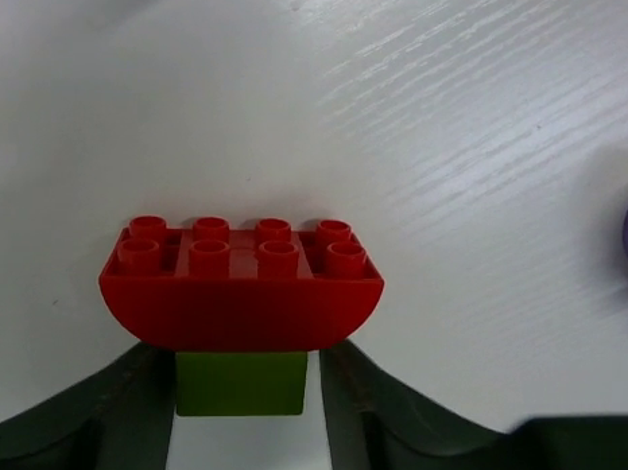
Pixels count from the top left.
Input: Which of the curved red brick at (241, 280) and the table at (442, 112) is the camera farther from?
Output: The table.
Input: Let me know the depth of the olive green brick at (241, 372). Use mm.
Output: 126 mm.
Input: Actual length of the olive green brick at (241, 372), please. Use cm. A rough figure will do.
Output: 3 cm.
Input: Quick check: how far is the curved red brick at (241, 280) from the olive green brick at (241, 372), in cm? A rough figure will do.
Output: 3 cm.
